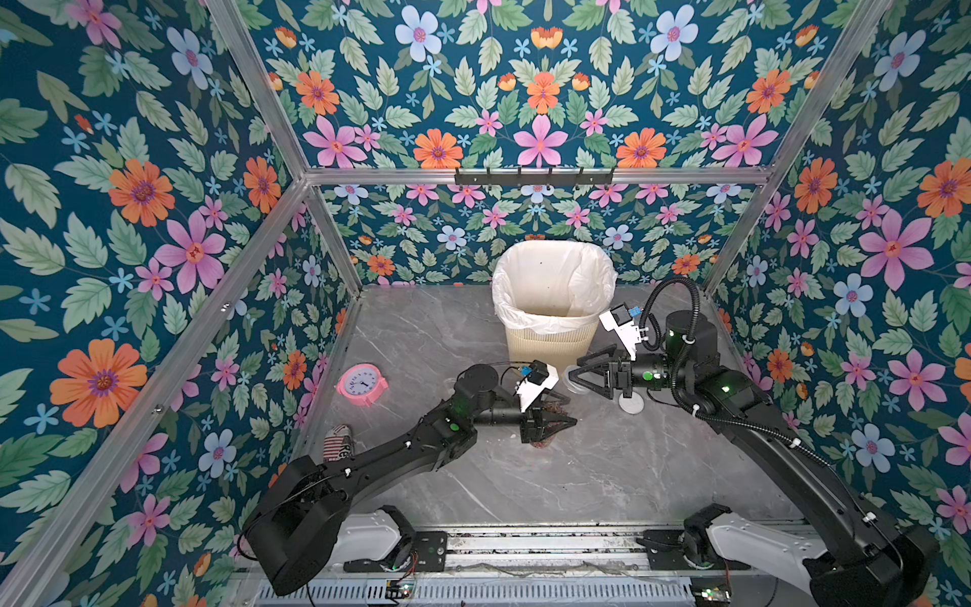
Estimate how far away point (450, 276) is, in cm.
123.2
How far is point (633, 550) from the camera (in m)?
0.76
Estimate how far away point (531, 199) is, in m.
1.02
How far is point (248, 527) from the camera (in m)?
0.44
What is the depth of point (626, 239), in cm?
113.1
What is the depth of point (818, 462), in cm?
44.5
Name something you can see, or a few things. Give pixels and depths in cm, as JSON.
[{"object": "pink alarm clock", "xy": [361, 384], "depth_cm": 97.3}, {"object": "aluminium base rail", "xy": [484, 566], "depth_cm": 73.6}]
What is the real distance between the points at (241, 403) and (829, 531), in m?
0.99
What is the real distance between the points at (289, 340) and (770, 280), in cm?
125.4
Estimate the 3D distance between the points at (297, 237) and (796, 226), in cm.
124.5
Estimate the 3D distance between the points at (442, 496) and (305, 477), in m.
0.45
